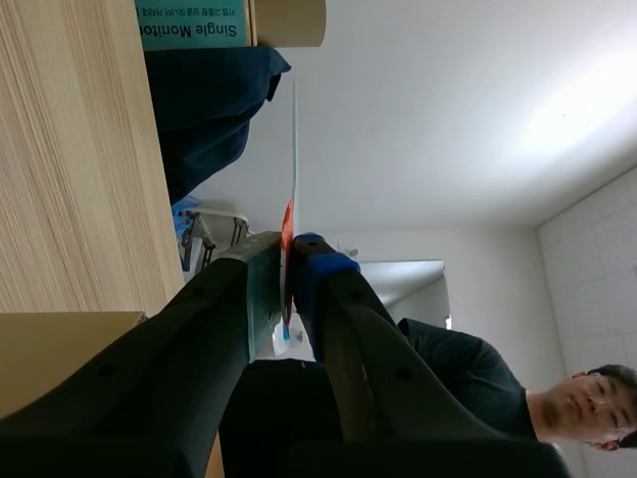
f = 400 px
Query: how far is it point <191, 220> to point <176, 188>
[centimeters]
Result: ~155.9 centimeters
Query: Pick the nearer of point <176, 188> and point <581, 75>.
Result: Point <176, 188>
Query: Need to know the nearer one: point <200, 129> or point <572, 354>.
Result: Point <200, 129>
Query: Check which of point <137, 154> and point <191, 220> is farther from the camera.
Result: Point <191, 220>
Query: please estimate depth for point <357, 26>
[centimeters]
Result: ~103.4 centimeters
